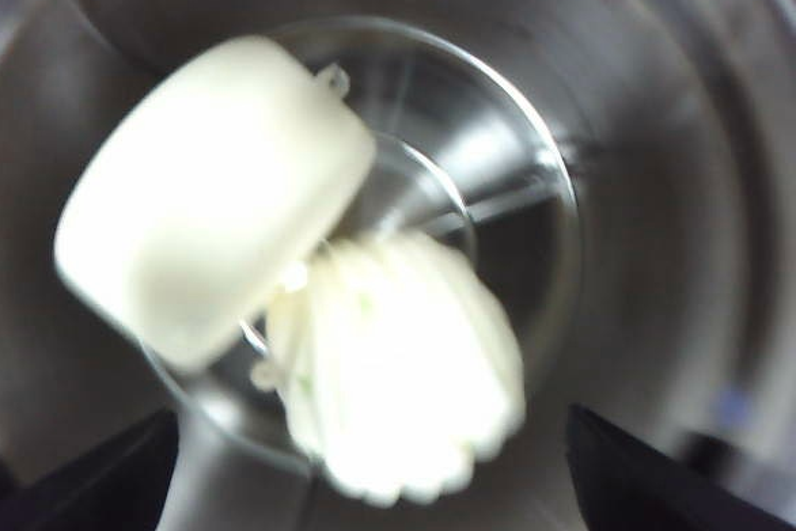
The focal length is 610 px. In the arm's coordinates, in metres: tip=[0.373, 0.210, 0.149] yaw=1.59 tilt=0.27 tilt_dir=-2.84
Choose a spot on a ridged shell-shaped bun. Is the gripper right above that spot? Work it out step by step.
Ridged shell-shaped bun: pixel (395, 365)
Where the gripper would land: (383, 390)
Error right in the image ≈ 0.003 m
Error up in the image ≈ 0.006 m
Image right, in the arm's axes = (cos(yaw), sin(yaw)) = (cos(1.59), sin(1.59)) = (-0.019, 1.000)
Image up, in the arm's axes = (-sin(yaw), cos(yaw)) = (-1.000, -0.019)
Move = error right × image right + error up × image up = 0.003 × (-0.019, 1.000) + 0.006 × (-1.000, -0.019) = (-0.006, 0.003) m
Goal = tip + move = (0.373, 0.210) + (-0.006, 0.003) = (0.367, 0.213) m
Length of the move = √((-0.006)² + 0.003²) = 0.007 m
Lined up (within 0.02 m)? 0.007 < 0.02, so yes
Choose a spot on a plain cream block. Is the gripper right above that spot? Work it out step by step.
Plain cream block: pixel (213, 194)
Where the gripper would land: (383, 390)
Error right in the image ≈ -0.038 m
Error up in the image ≈ 0.046 m
Image right, in the arm's axes = (cos(yaw), sin(yaw)) = (cos(1.59), sin(1.59)) = (-0.019, 1.000)
Image up, in the arm's axes = (-sin(yaw), cos(yaw)) = (-1.000, -0.019)
Move = error right × image right + error up × image up = -0.038 × (-0.019, 1.000) + 0.046 × (-1.000, -0.019) = (-0.045, -0.039) m
Goal = tip + move = (0.373, 0.210) + (-0.045, -0.039) = (0.328, 0.171) m
Length of the move = √((-0.045)² + (-0.039)²) = 0.060 m
Lined up (within 0.02 m)? 0.060 ≥ 0.02, so no
